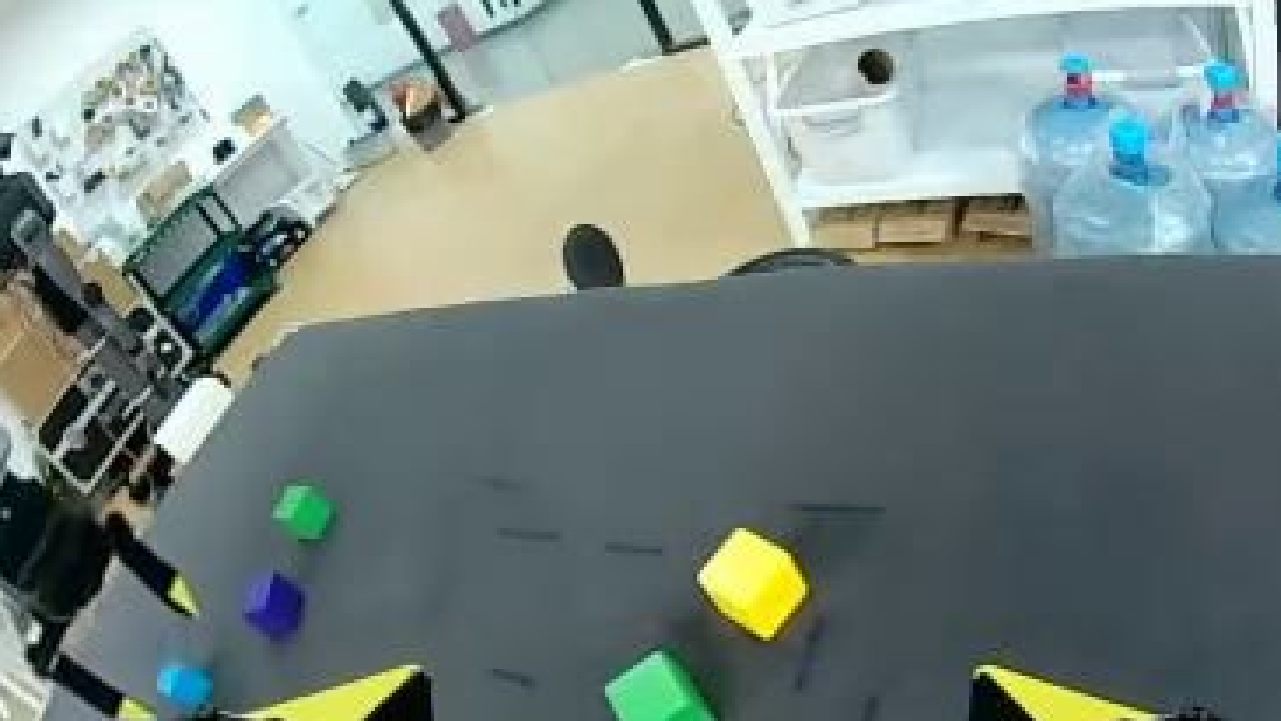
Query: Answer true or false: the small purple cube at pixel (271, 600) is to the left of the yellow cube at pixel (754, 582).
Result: true
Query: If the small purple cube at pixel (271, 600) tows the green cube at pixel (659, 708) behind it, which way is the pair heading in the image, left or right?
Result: left
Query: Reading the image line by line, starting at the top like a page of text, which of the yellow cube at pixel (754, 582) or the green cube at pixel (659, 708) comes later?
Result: the green cube
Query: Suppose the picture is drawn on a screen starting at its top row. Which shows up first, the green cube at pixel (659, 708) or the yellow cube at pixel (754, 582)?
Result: the yellow cube
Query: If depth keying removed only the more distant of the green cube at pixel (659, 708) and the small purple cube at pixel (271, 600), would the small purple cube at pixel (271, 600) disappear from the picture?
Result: yes
